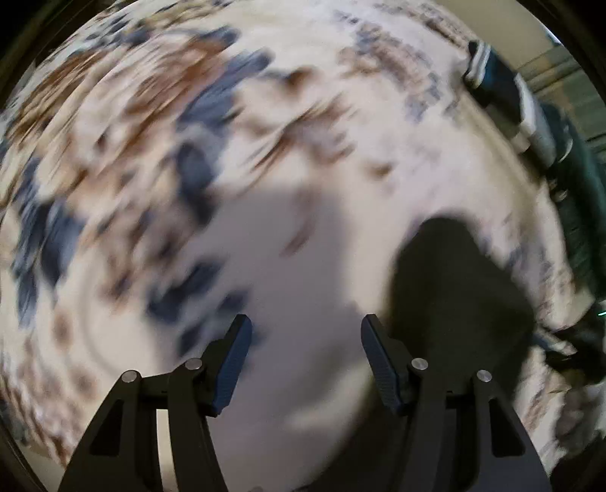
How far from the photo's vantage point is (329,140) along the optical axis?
0.146 meters

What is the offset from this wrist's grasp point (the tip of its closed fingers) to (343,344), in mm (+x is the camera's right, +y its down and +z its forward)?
(24, 20, 5)

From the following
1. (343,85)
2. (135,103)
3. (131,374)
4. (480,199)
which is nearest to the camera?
(131,374)

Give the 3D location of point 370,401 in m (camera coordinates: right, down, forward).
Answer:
(0.047, 0.103, 0.138)

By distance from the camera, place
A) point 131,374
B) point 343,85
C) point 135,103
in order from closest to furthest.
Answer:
point 131,374 < point 135,103 < point 343,85

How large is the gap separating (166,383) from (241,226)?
88 millimetres

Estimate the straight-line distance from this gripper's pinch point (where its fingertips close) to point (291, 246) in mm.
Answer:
41

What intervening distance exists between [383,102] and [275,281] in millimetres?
183

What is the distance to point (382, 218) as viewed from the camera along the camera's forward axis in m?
0.153

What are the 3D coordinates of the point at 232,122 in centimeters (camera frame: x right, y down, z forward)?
(-4.6, -8.6, 12.6)

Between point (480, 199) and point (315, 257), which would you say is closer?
point (315, 257)

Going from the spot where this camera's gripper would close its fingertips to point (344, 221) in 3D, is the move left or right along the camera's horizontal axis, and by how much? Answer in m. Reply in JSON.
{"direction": "right", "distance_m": 0.025}

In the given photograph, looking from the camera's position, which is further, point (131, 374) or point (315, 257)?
point (315, 257)

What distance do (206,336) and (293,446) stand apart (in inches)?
3.75

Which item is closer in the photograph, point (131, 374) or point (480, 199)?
point (131, 374)

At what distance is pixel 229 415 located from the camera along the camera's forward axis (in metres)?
0.109

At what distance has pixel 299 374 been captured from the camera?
125 mm

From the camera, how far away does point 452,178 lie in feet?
0.627

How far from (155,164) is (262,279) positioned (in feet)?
0.313

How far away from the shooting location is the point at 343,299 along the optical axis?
138mm

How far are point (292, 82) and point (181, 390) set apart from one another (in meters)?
0.199

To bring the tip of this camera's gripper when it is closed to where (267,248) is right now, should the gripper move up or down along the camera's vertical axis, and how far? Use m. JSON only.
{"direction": "up", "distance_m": 0.039}

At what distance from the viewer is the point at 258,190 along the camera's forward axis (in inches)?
5.04

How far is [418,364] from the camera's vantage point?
72 millimetres

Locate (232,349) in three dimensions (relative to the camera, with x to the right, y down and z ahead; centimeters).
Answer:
(-2.9, 3.8, 8.6)

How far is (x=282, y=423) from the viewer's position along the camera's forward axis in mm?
117

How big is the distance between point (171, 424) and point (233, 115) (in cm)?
16.2
